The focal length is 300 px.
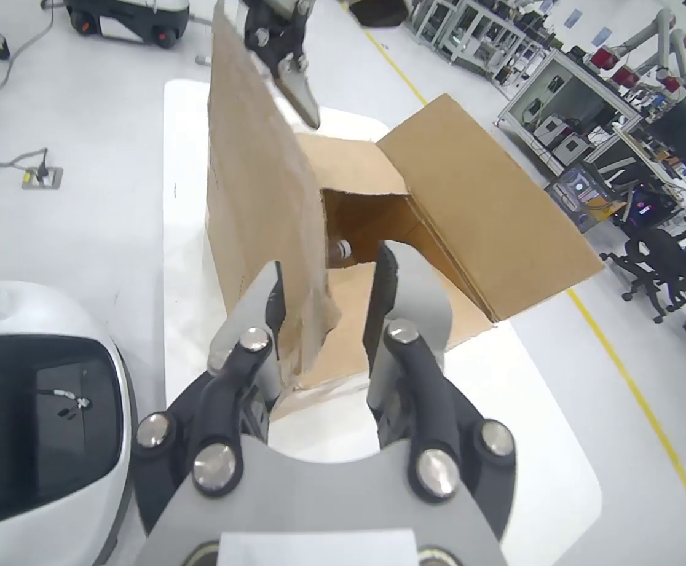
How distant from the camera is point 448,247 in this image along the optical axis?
13.80 inches

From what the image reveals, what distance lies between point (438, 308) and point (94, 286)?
3.699 feet

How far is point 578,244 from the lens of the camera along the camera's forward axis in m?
0.290

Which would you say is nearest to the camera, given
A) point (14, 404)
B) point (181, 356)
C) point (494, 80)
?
point (181, 356)

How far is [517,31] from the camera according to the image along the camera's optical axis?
3.826 metres

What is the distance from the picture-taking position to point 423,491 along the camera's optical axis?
2.25 inches

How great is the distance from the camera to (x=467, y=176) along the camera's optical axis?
1.186 ft

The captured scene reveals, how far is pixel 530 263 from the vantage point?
0.305m

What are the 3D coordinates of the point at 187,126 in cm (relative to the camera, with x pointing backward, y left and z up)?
(-53.8, 30.4, 30.1)

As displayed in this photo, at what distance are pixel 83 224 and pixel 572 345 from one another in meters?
2.413

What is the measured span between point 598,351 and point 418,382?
7.627 feet

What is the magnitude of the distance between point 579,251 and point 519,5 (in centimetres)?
555.8

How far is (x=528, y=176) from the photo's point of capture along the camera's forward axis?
12.90 inches

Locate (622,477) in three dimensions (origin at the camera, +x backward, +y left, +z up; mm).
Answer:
(-1350, -1329, -926)

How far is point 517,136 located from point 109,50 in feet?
12.773

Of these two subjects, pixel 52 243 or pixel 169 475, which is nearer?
pixel 169 475

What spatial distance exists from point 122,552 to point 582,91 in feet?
14.491

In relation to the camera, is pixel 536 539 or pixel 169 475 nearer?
pixel 169 475

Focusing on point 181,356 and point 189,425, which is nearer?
point 189,425

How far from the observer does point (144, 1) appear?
4.588 feet

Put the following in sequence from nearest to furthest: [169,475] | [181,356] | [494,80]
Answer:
[169,475], [181,356], [494,80]

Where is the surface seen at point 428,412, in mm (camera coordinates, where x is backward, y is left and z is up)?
(-70, -20, -30)

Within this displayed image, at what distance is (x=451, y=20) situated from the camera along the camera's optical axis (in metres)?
3.829
